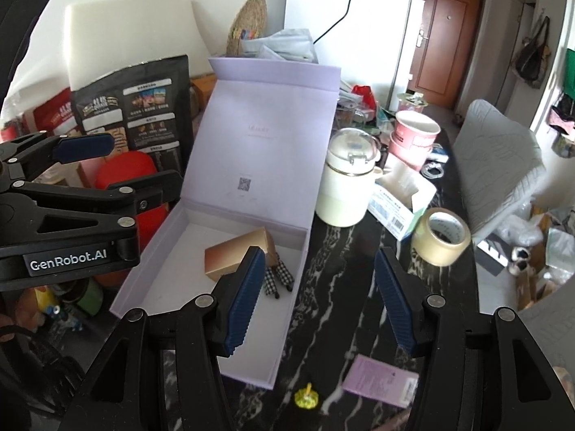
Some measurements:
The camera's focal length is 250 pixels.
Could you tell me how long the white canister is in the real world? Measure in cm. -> 16.8
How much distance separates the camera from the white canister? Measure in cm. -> 36.7
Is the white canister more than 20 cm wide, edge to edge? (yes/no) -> No.
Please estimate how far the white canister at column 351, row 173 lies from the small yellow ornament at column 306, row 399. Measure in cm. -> 30.9
